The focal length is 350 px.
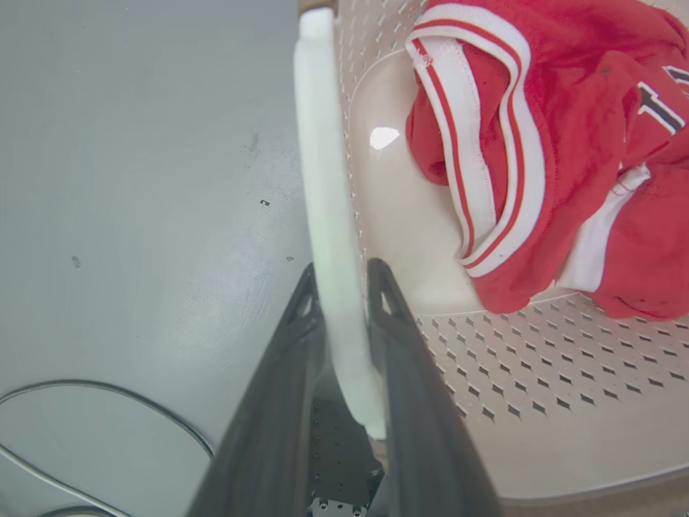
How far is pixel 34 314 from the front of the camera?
41.5cm

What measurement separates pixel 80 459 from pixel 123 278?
0.202 meters

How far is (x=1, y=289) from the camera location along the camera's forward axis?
414mm

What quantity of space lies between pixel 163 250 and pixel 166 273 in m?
0.027

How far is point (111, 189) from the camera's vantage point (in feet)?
1.311

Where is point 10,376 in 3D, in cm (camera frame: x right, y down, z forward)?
(-38.8, 13.7, 40.7)

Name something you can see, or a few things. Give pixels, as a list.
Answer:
- red jersey (580, 144)

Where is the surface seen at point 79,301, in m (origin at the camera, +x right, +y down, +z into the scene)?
(-0.307, 0.050, 0.413)

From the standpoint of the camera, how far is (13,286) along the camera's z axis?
414mm

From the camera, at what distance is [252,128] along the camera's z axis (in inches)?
14.39

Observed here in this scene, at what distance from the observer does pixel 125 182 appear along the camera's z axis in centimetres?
39.8

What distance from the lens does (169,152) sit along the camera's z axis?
392mm

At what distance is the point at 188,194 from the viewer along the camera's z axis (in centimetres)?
39.3

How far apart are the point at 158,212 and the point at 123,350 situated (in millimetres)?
156

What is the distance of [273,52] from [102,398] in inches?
16.08
